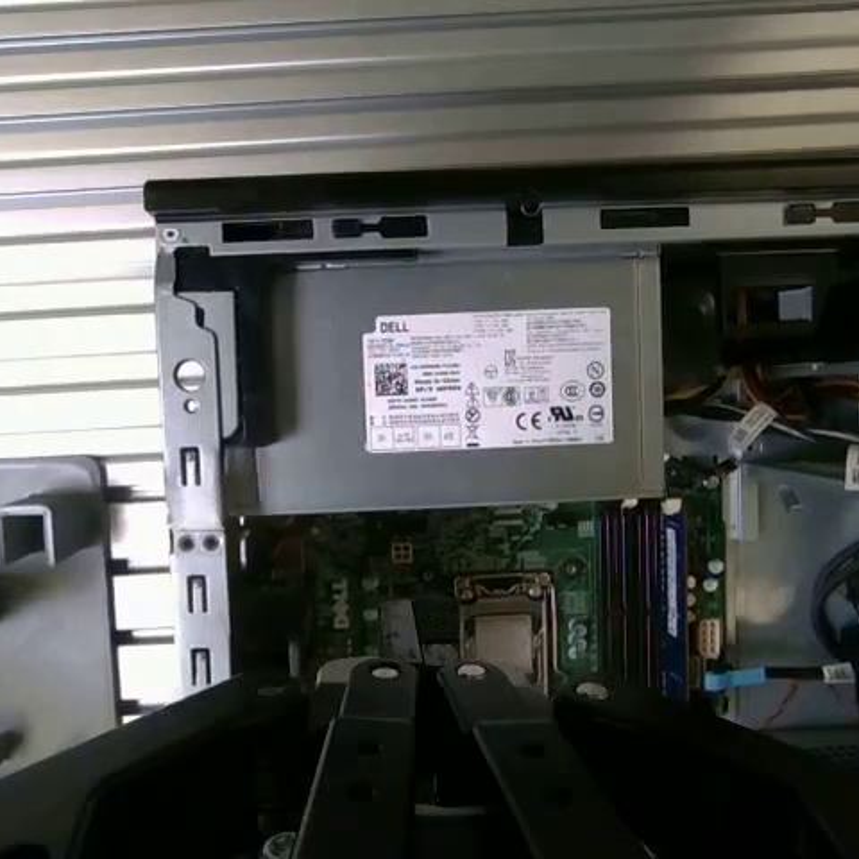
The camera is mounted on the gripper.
Operator: From the viewpoint of someone looking back toward the camera, is the ram right of the CPU?
Robot: No
Operator: Suppose a person claims the PSU is closer to the lens than the CPU. Is that person wrong or right?
Robot: Right
Operator: If the two objects switched spots, which would shift left in the camera's view, the PSU or the ram?
Robot: The ram
Operator: Reading the photo right to left like a line of Arabic text, do you come to the tray located at [65, 700] before or after the photo's centre?
Robot: After
Operator: With focus locked on the PSU, does the CPU sit behind the focus or in front of the focus?
Robot: Behind the focus
Operator: To move the tray located at [65, 700] farther from the middle of the picture, which way would it have to go, left or right?
Robot: Left
